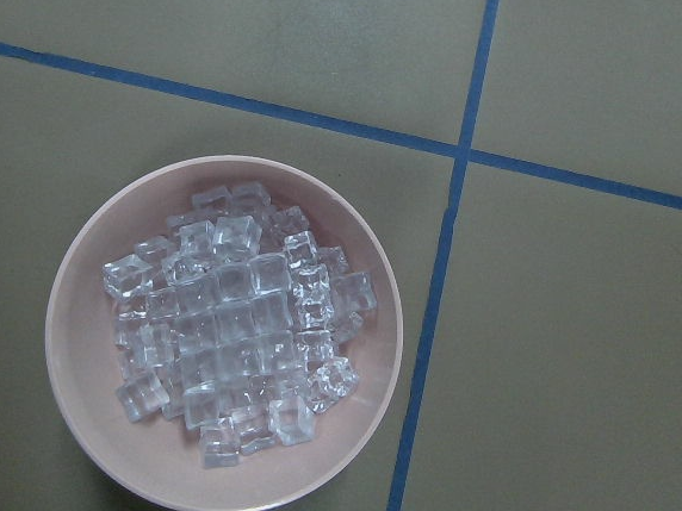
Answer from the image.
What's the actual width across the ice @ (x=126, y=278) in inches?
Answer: 1.2
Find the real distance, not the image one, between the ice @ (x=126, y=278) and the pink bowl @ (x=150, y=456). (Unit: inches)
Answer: 4.4
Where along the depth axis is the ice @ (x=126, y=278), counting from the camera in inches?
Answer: 14.1
